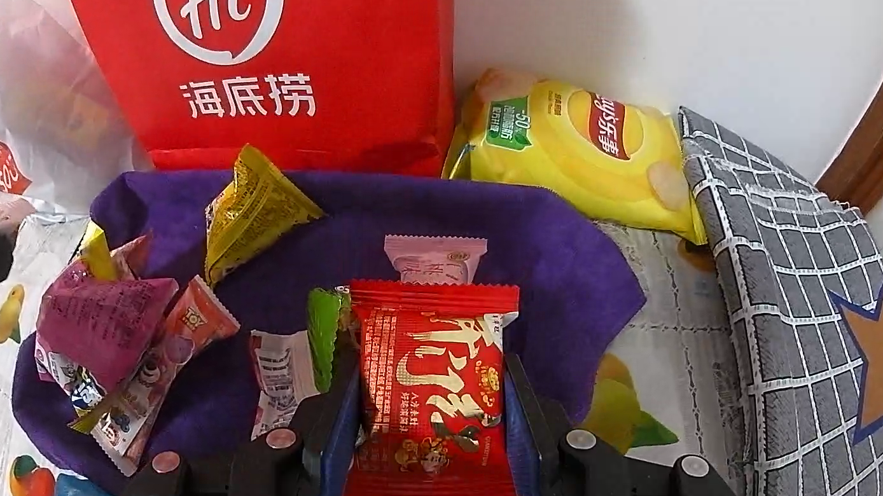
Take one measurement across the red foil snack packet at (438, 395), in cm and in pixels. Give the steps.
True size ≈ 3.7 cm
Edge pixels: (363, 393), (502, 398)
Size in the image = √((502 - 363)² + (398 - 393)²) = 139 px
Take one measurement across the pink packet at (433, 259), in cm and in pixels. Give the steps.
True size ≈ 4.6 cm
Edge pixels: (389, 259), (478, 261)
Size in the image = √((478 - 389)² + (261 - 259)²) = 89 px
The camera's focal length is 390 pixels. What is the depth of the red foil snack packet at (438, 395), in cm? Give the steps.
Depth = focal length × true size / size in the image = 390 × 3.7 / 139 = 10.4 cm
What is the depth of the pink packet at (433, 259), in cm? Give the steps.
Depth = focal length × true size / size in the image = 390 × 4.6 / 89 = 20.2 cm
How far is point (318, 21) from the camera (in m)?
0.15
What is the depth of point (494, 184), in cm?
21.8
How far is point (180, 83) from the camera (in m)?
0.18
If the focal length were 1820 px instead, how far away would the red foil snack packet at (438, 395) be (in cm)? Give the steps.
Depth = focal length × true size / size in the image = 1820 × 3.7 / 139 = 48.4 cm
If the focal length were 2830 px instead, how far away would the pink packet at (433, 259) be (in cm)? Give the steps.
Depth = focal length × true size / size in the image = 2830 × 4.6 / 89 = 146.3 cm
